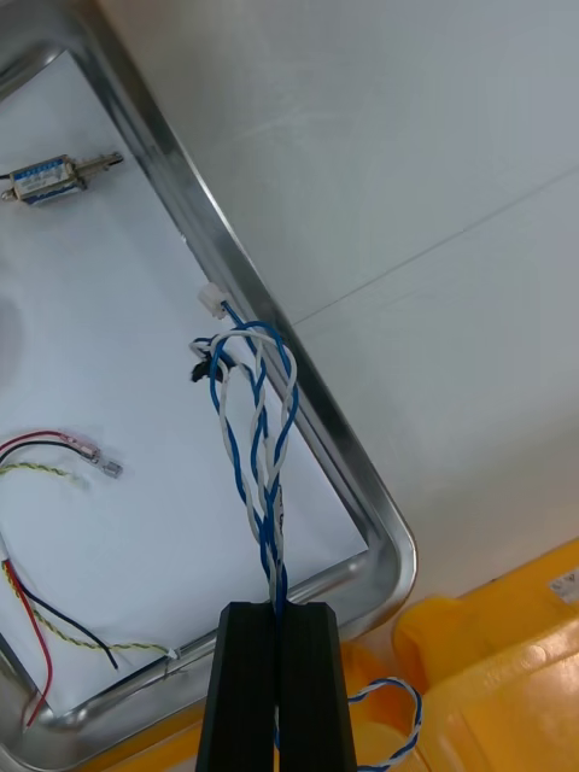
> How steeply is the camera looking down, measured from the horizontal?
82°.
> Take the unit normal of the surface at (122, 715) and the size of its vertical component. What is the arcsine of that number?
23°.
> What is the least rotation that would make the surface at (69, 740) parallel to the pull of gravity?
23°.
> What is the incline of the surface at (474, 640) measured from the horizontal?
73°.
